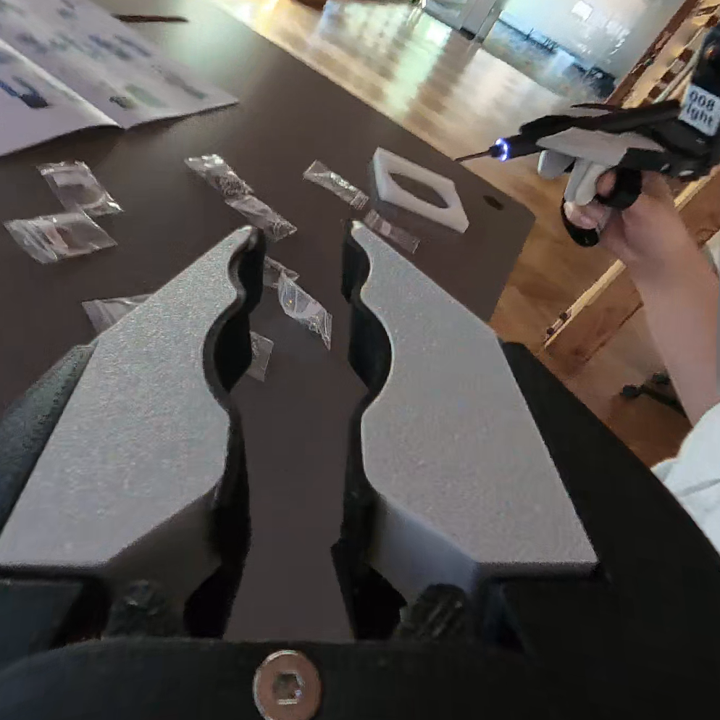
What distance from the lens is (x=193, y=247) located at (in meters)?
0.435

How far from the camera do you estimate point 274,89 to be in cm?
75.7

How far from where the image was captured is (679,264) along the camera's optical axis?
509 millimetres

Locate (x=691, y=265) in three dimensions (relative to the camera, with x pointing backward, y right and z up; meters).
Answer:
(-0.511, 0.272, 0.086)

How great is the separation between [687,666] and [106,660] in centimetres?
5.4

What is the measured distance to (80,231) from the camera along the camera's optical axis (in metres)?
0.383

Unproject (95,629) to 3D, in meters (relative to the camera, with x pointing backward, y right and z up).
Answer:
(-0.065, -0.029, -0.028)

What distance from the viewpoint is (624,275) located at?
107.19 inches

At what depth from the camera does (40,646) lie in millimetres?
58

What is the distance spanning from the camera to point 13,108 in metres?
0.427

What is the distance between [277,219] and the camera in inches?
20.60

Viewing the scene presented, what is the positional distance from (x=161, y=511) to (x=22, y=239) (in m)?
0.355

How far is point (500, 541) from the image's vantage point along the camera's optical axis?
0.071m

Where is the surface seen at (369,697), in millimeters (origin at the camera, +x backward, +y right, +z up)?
(-54, 0, -28)
